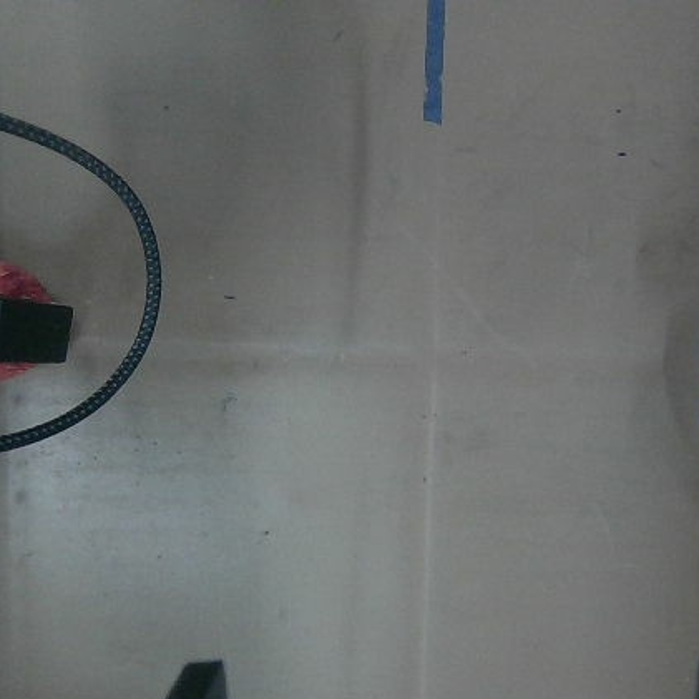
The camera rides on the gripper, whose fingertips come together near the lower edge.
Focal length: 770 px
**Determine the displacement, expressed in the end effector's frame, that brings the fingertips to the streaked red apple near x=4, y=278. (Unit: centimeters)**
22.3 to the left, 9.9 up, 25.8 forward

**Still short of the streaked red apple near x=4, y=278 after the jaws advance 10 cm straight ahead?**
yes

